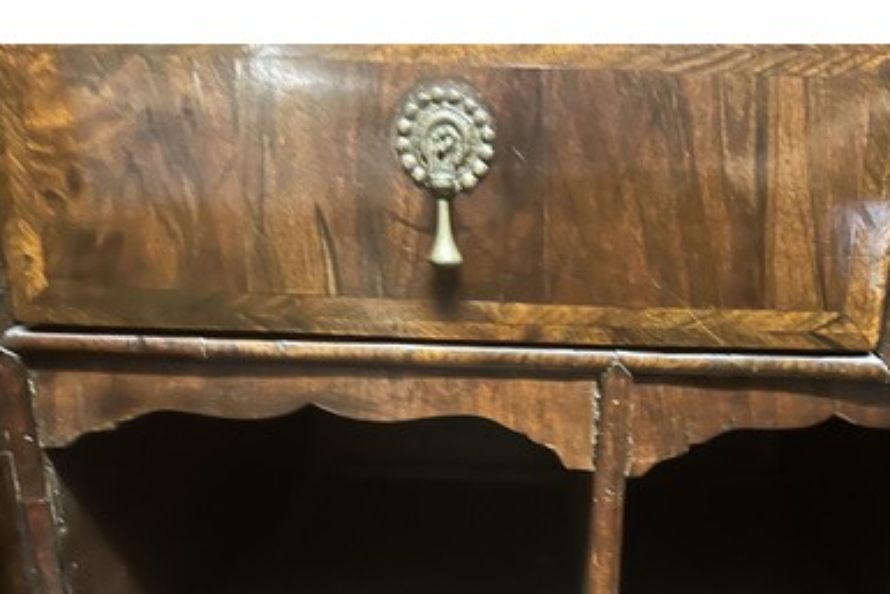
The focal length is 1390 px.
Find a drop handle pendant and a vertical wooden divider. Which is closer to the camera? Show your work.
Drop handle pendant: at (445, 151), depth ≈ 39.7 cm
Vertical wooden divider: at (604, 572), depth ≈ 44.6 cm
Comparison: 39.7 < 44.6
Closer to the camera: drop handle pendant
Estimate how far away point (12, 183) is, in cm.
41.2
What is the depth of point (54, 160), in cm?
40.9
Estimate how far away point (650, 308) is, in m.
0.418
